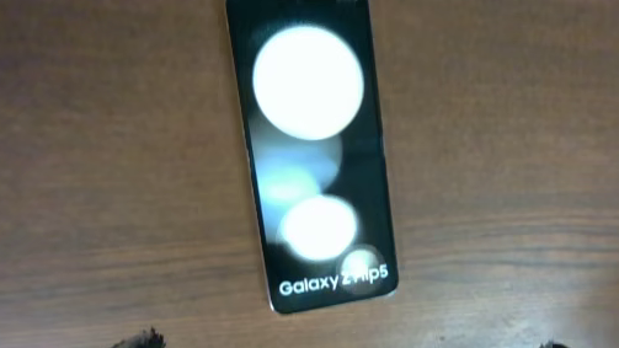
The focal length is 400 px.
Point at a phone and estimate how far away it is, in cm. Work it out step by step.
Location: (299, 37)
Opposite edges: (249, 157), (382, 141)
Span in the image = √((382 - 249)² + (157 - 141)²) = 134 px
Real span ≈ 7.0 cm
Depth = focal length × real span / span in the image = 400 × 7.0 / 134 = 20.9 cm
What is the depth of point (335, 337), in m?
0.226
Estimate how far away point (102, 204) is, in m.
0.195
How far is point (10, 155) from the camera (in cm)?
18.6
